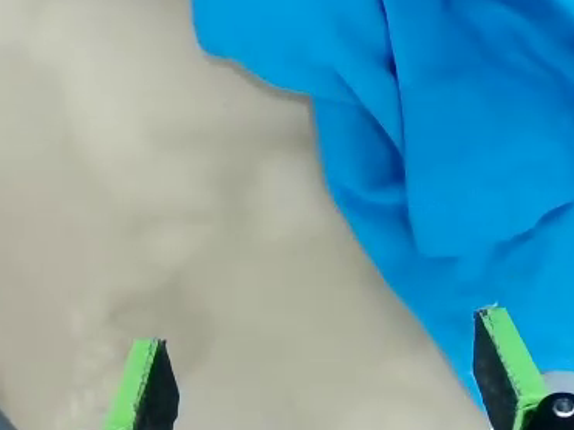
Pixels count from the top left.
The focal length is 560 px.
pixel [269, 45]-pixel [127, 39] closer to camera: pixel [269, 45]
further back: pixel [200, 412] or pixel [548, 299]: pixel [200, 412]
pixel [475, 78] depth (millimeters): 195
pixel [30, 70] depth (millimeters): 244
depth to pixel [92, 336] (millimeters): 266
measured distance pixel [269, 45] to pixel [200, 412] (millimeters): 183
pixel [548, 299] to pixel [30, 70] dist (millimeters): 265
